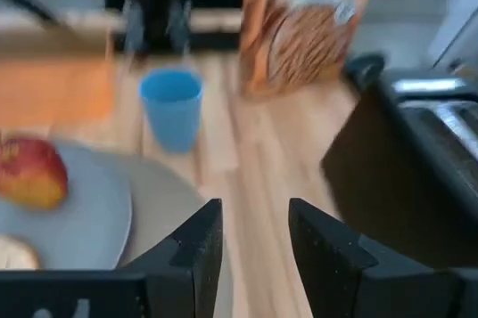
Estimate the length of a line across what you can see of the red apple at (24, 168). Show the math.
True size ≈ 7.0 cm
Opposite edges: (18, 203), (31, 137)
Size in pixels = √((31 − 18)² + (203 − 137)²) = 67 px
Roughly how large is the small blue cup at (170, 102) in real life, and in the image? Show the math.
True size ≈ 11.1 cm
Opposite edges: (170, 69), (170, 151)
Size in pixels = 151 − 69 = 82 px
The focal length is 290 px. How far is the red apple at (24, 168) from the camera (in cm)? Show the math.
Depth = focal length × true size ÷ size in pixels = 290 × 7.0 ÷ 67 = 30.3 cm
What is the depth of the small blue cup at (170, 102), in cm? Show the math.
Depth = focal length × true size ÷ size in pixels = 290 × 11.1 ÷ 82 = 39.3 cm
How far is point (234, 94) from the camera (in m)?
0.504
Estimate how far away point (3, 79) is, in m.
0.462
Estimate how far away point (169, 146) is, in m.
0.404
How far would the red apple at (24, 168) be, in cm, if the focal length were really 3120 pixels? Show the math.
Depth = focal length × true size ÷ size in pixels = 3120 × 7.0 ÷ 67 = 326.0 cm
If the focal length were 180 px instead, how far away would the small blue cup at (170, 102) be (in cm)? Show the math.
Depth = focal length × true size ÷ size in pixels = 180 × 11.1 ÷ 82 = 24.4 cm
